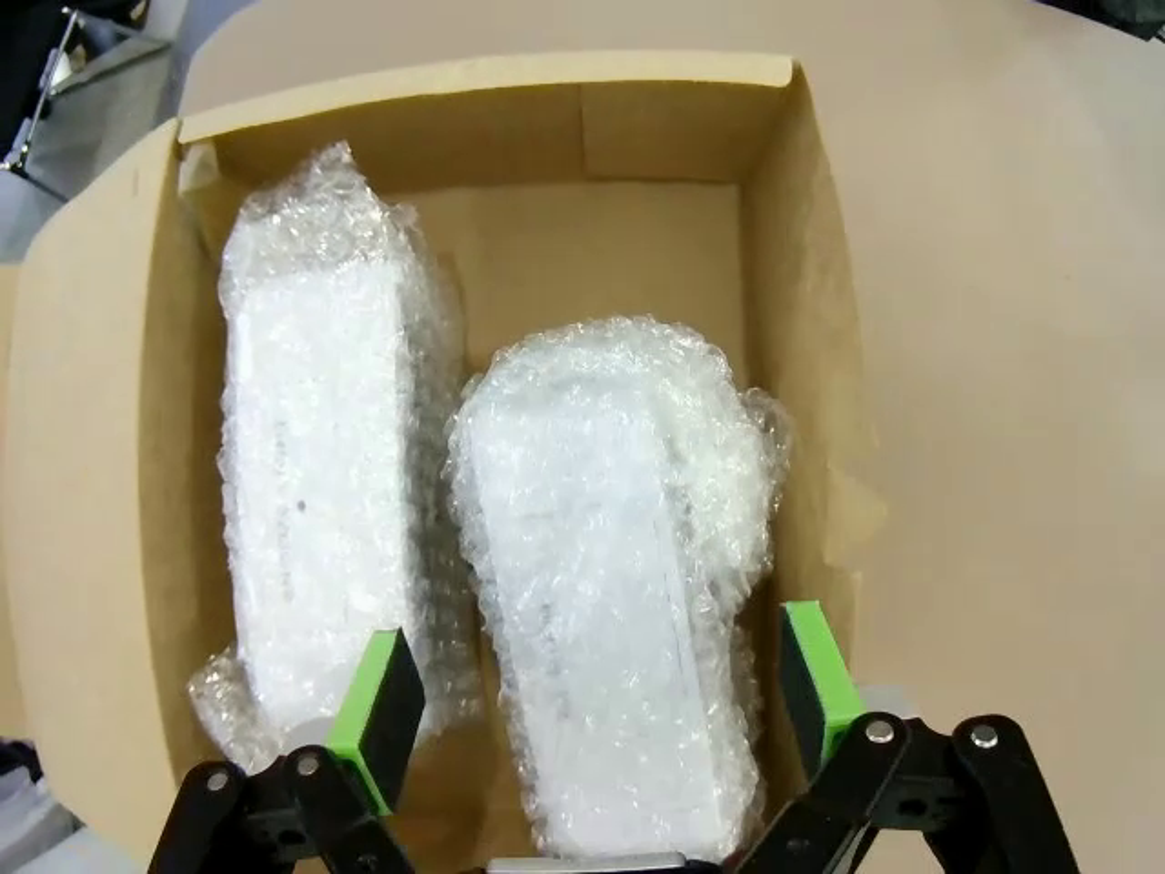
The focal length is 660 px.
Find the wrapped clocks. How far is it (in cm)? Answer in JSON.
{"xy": [610, 603], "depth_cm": 14.9}
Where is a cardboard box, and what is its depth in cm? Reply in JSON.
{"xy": [801, 328], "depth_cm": 17.4}
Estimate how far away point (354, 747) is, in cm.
10.4
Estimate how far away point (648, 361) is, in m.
0.157
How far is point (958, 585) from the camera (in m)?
0.231
